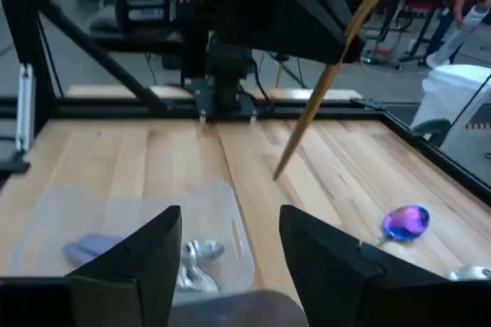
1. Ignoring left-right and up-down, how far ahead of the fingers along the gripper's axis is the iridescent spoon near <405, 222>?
23.0 centimetres.
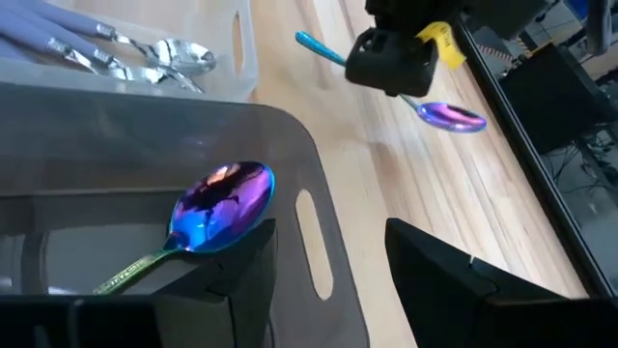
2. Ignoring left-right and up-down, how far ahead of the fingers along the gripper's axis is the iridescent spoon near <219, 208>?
5.9 centimetres.
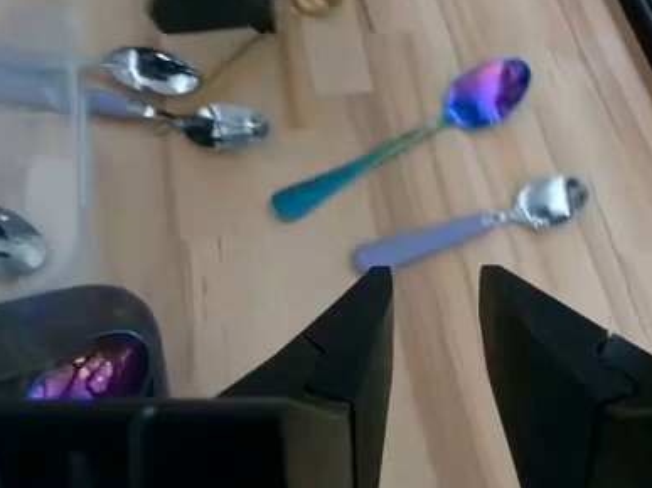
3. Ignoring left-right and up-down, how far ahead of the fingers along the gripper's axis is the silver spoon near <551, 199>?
23.7 centimetres.
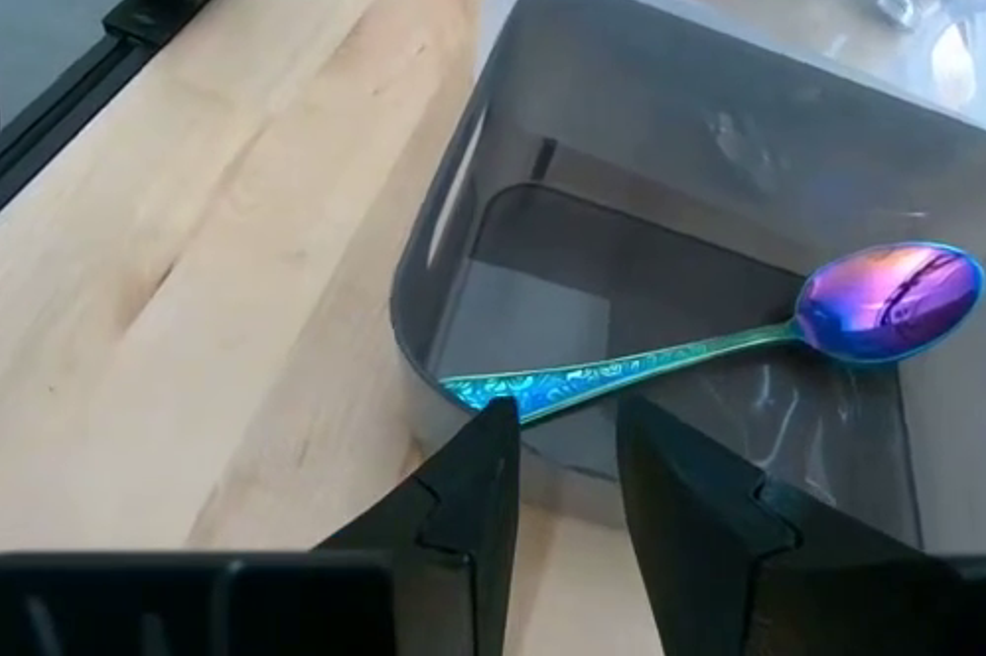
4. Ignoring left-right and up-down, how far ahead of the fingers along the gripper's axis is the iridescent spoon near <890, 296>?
11.0 centimetres.
